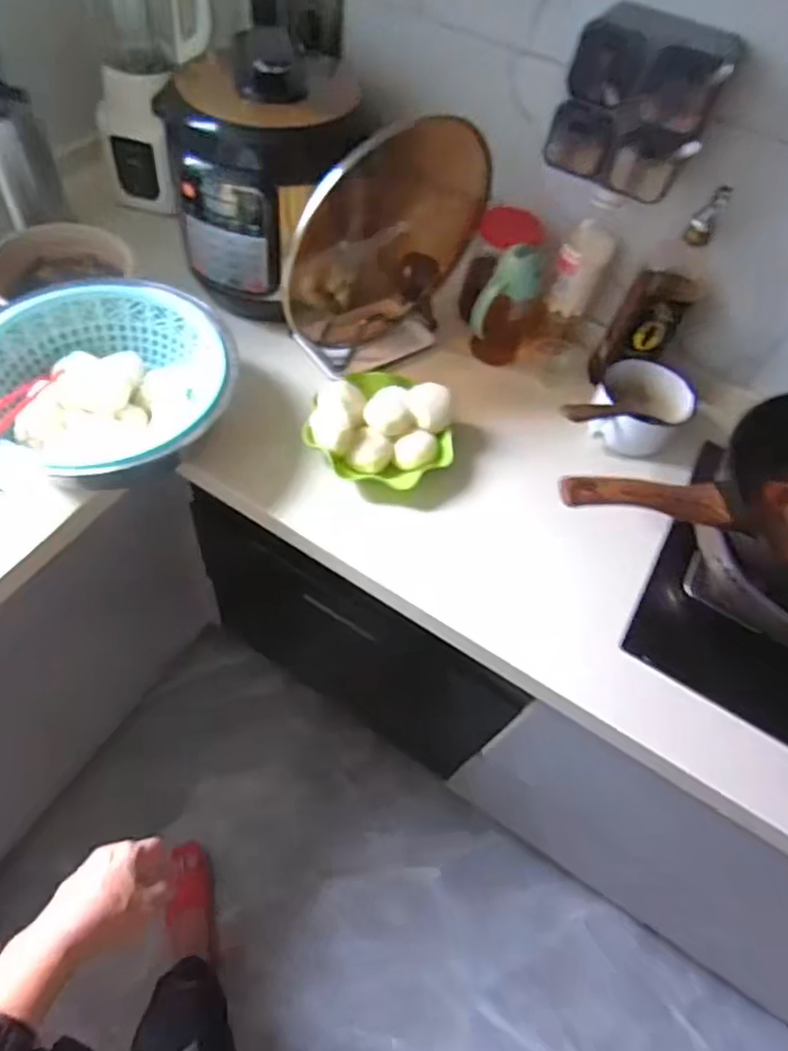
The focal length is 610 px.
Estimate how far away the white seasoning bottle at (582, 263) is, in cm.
92.7
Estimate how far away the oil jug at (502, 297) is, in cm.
94.7
